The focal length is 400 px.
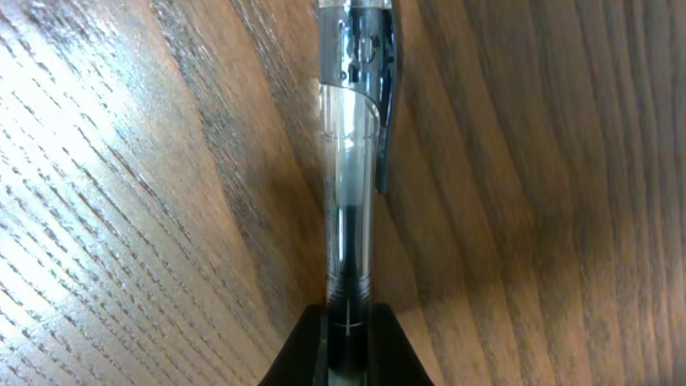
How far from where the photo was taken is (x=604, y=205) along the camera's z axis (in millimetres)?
103

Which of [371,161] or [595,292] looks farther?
[595,292]

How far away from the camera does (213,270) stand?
0.291ft

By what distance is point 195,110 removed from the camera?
75 millimetres

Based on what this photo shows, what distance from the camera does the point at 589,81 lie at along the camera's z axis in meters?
0.088

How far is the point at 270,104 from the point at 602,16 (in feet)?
0.239

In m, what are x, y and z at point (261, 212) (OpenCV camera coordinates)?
(-0.017, 0.004, 0.086)

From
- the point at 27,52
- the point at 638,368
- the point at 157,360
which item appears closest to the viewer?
the point at 27,52

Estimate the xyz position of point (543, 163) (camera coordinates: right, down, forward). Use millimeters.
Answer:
(48, -7, 94)

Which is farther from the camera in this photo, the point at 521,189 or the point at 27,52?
the point at 521,189

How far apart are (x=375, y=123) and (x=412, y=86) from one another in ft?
0.036

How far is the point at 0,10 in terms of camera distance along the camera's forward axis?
64 mm

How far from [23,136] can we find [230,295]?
51 millimetres

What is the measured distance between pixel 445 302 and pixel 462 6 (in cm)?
7.1

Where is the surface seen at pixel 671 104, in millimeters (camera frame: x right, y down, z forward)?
(80, -21, 95)

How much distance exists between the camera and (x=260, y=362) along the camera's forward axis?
0.101 m

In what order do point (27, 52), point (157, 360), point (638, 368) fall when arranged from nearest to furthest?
point (27, 52) < point (157, 360) < point (638, 368)

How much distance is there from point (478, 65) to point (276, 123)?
4.3 centimetres

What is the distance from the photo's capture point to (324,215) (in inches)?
3.49

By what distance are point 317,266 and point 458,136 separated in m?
0.044

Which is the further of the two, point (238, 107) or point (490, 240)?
point (490, 240)

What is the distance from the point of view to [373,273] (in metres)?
0.096

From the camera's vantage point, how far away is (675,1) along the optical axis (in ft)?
0.279
